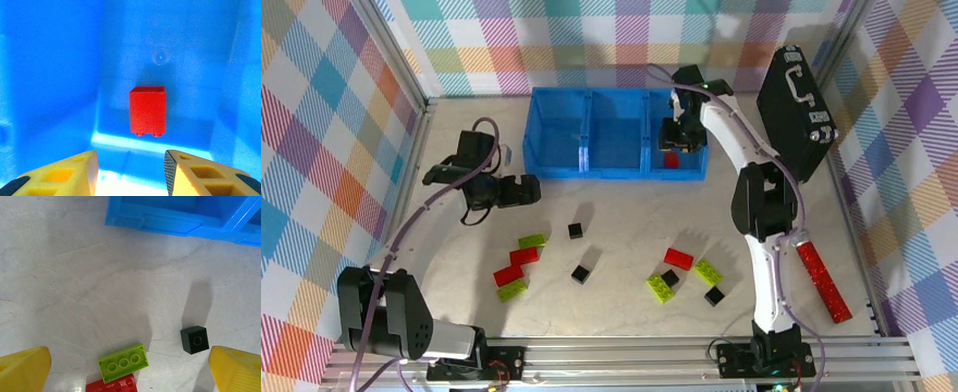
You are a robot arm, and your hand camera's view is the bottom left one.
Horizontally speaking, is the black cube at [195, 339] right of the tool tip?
yep

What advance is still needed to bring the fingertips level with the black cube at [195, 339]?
around 10.6 cm

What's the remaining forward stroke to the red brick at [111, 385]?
around 6.4 cm

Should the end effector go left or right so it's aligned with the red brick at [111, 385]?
left

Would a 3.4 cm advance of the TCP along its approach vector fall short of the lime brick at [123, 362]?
yep

